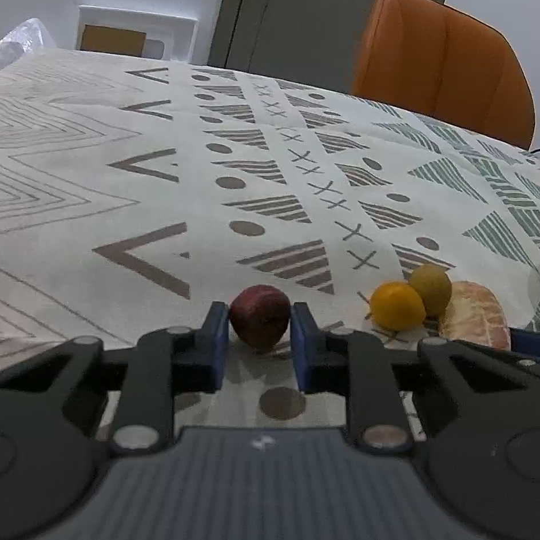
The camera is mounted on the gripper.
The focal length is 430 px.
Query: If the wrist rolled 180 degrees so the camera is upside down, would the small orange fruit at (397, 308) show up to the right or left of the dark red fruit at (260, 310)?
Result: Left
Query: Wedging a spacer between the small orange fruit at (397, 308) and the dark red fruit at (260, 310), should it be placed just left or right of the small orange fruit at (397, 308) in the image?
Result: Left
